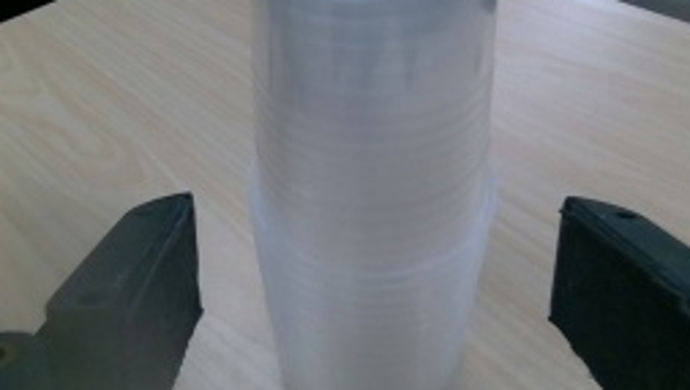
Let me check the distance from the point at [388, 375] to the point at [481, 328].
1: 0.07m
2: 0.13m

1

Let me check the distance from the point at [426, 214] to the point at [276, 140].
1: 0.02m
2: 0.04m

2

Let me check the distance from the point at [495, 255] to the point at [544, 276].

0.02m.

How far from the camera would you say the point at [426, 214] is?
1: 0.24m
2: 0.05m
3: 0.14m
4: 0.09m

3

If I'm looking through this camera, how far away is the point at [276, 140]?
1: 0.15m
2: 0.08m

1

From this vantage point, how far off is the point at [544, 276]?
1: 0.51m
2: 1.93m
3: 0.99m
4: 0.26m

4

